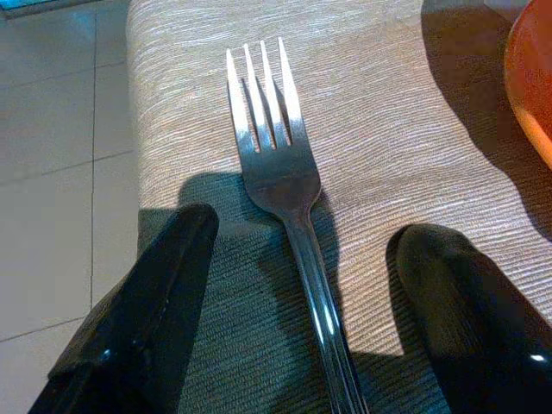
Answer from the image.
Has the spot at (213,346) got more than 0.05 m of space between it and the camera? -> Yes.
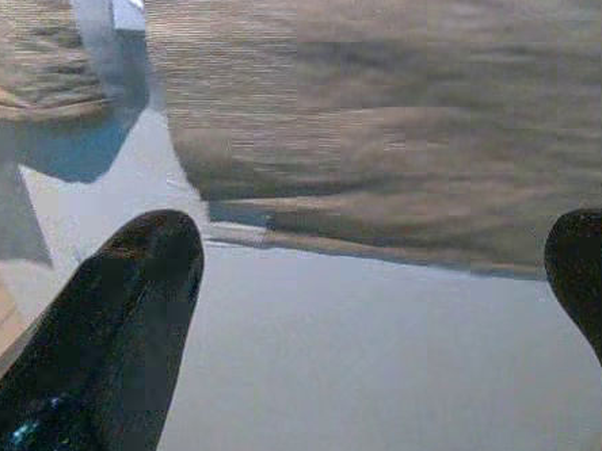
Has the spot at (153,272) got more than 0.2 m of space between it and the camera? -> No.
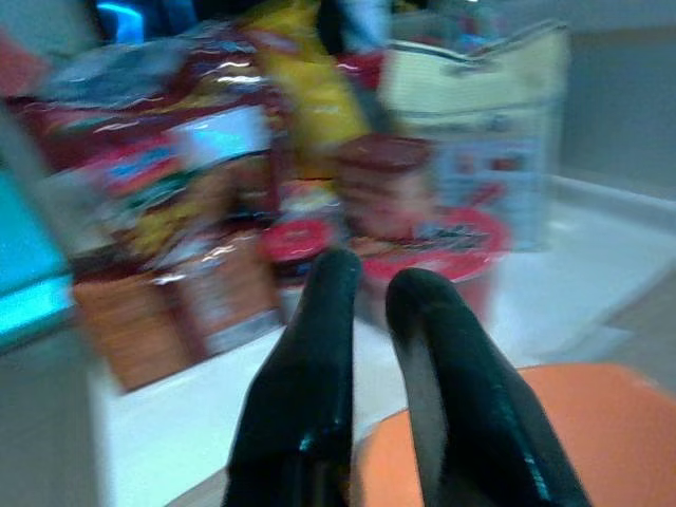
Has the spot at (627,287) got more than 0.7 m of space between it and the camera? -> No.
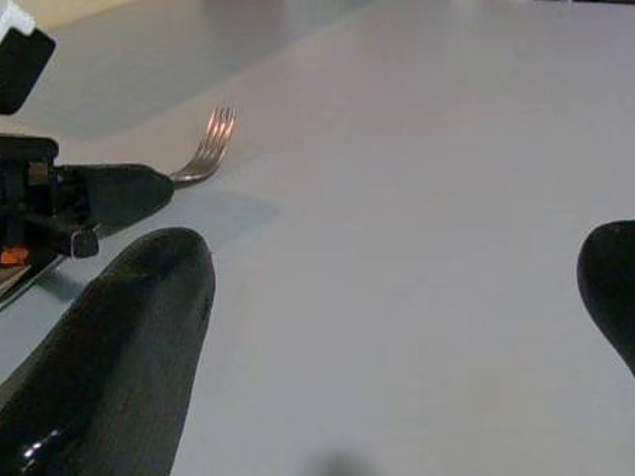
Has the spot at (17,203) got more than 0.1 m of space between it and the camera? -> Yes.
